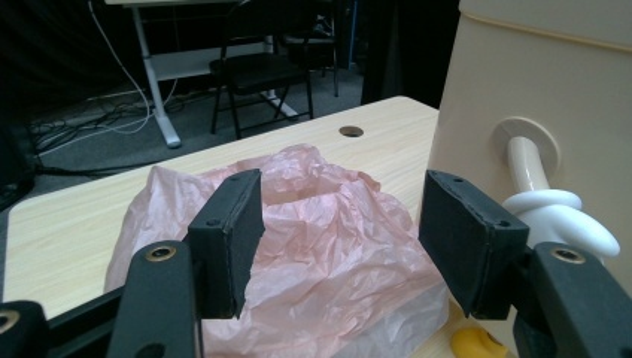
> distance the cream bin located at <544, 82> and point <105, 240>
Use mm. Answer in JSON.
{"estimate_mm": 460}
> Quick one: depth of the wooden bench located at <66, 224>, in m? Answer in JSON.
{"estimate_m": 0.417}
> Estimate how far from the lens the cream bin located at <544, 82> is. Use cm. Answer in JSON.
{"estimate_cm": 15.2}
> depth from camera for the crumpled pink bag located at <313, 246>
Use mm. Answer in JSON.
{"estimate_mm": 189}
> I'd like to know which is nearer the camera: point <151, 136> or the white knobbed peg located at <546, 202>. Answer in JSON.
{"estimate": "white knobbed peg located at <546, 202>"}
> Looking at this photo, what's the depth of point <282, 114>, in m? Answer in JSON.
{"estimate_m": 2.091}
